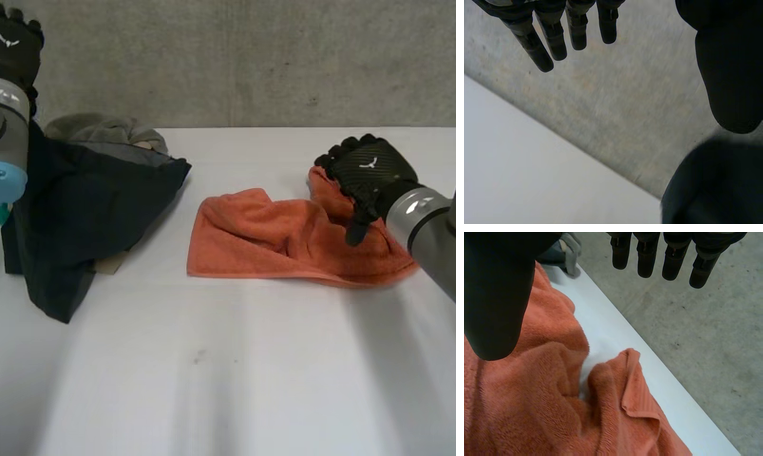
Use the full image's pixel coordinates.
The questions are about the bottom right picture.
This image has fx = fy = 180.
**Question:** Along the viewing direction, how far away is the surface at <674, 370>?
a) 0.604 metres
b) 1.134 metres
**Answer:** a)

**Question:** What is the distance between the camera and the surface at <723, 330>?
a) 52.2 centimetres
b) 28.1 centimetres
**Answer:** a)

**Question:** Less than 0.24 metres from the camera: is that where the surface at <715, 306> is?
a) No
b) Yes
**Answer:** a)

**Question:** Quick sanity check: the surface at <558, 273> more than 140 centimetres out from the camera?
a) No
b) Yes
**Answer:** a)

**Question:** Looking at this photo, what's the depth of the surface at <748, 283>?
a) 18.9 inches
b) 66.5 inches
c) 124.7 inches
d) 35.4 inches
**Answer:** a)

